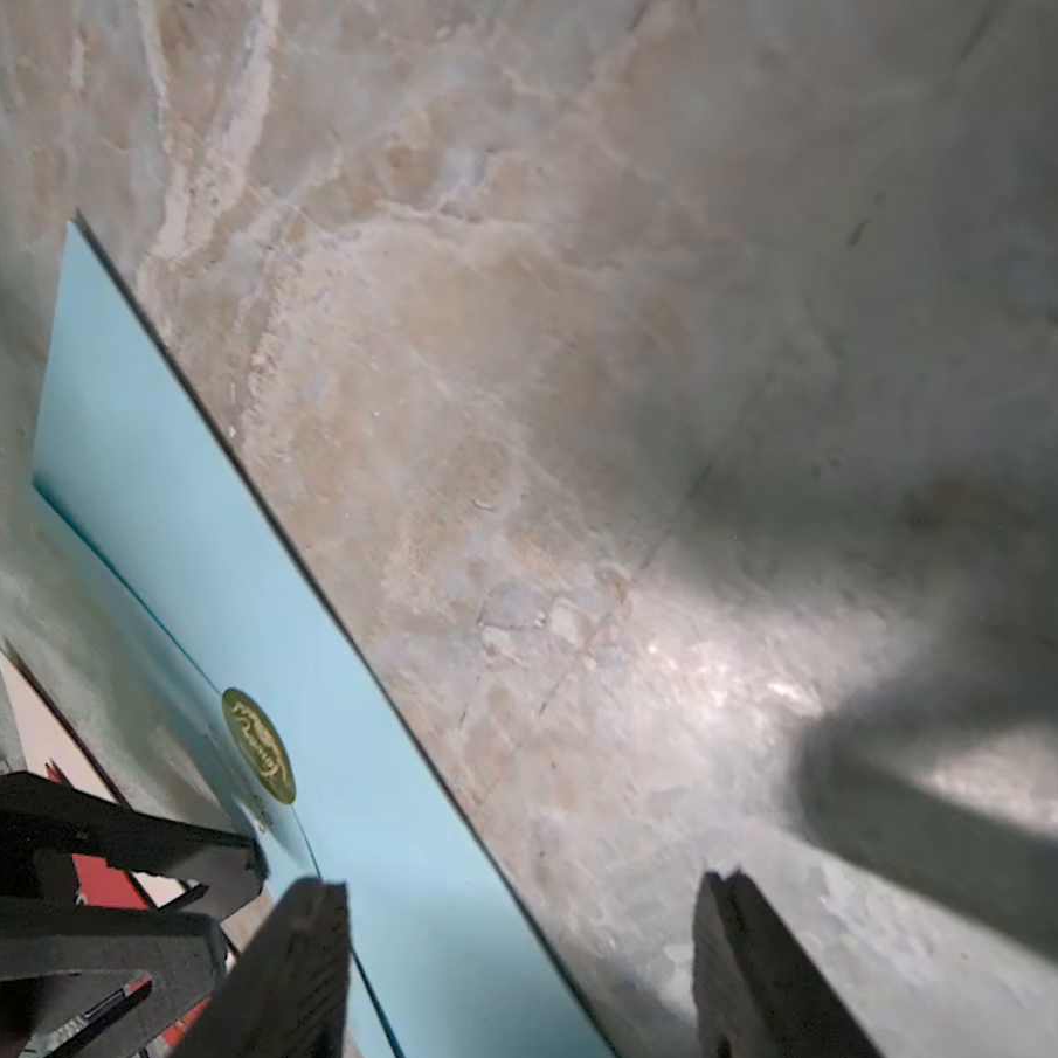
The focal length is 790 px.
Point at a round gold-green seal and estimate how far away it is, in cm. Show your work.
Pixel: (246, 721)
Edges: (229, 690), (292, 803)
Apparent size = √((292 - 229)² + (803 - 690)²) = 129 px
True size ≈ 3.1 cm
Depth = focal length · true size / apparent size = 790 · 3.1 / 129 = 19.0 cm
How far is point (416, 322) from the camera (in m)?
0.115
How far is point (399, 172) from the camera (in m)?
0.109
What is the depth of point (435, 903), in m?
0.163
